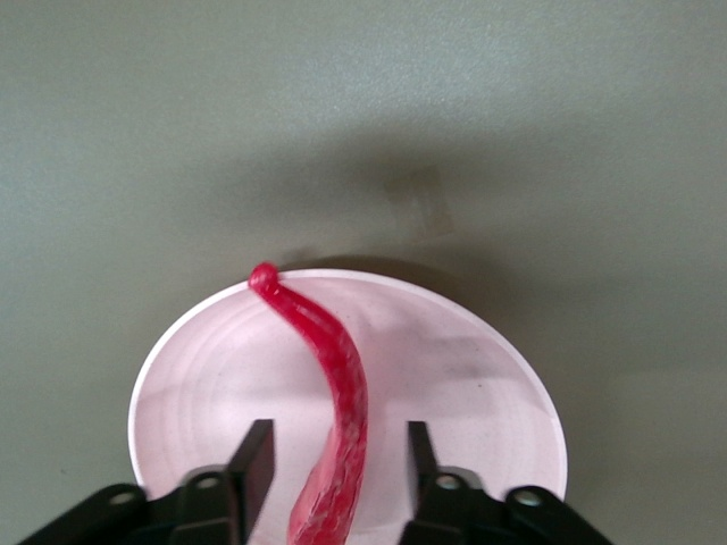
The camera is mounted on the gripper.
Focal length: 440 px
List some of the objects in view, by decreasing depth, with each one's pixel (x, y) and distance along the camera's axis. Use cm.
1. pink plate: [230, 362], 20.8 cm
2. red chili pepper: [324, 509], 18.3 cm

